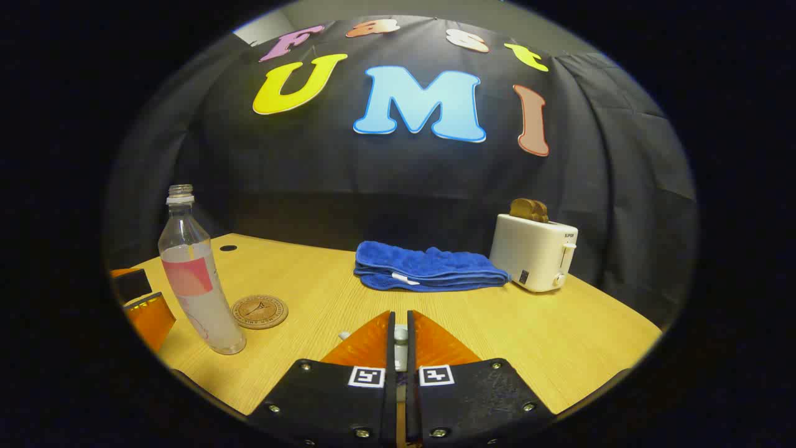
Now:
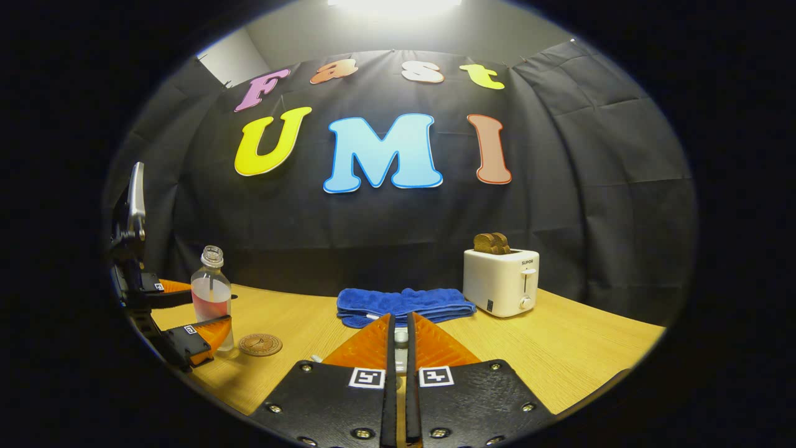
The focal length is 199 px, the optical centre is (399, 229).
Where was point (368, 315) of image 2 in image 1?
[393, 274]
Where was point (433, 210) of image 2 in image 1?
[471, 167]
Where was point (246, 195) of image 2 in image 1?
[261, 135]
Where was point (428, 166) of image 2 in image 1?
[472, 121]
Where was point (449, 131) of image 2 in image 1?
[493, 95]
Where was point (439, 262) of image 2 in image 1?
[469, 224]
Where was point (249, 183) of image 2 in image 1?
[266, 124]
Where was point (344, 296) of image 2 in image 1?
[364, 250]
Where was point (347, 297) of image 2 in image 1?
[368, 251]
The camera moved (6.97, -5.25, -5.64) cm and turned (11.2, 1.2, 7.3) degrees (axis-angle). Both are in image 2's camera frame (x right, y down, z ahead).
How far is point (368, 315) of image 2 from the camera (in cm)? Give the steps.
Same point in image 1: (393, 274)
Lens distortion: too large to triangulate
Estimated depth ≈ 41.8 cm
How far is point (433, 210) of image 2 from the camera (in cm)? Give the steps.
Same point in image 1: (471, 167)
Lens distortion: too large to triangulate
Estimated depth ≈ 61.7 cm
